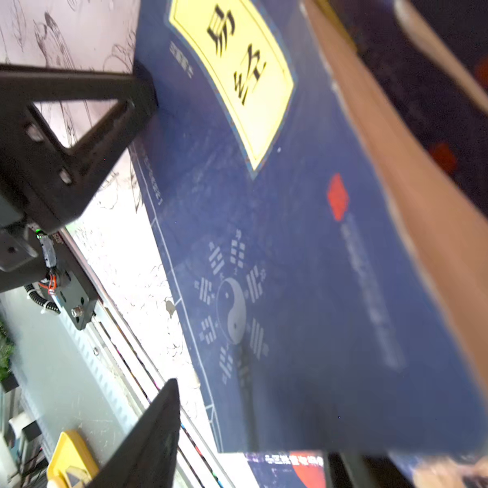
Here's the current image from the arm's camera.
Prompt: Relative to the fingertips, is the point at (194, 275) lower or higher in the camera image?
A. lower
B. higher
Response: B. higher

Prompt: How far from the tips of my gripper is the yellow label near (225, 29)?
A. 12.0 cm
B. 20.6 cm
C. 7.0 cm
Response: A. 12.0 cm

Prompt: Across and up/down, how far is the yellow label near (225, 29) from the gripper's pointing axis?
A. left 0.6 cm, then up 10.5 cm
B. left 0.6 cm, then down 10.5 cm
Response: A. left 0.6 cm, then up 10.5 cm

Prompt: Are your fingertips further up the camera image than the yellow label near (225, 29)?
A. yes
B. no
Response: B. no

